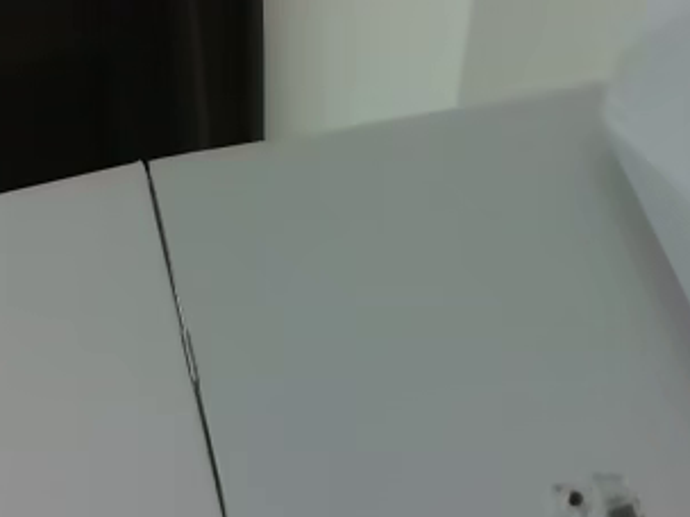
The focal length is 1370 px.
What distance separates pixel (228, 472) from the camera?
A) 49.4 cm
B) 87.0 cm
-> B
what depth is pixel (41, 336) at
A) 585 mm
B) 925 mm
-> B
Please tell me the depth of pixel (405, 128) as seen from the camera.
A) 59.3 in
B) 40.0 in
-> B
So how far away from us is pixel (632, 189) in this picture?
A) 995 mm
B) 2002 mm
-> A
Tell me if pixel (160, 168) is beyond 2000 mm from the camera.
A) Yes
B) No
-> B
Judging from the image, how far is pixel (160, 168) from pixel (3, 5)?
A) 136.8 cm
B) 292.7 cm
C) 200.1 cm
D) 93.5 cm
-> C
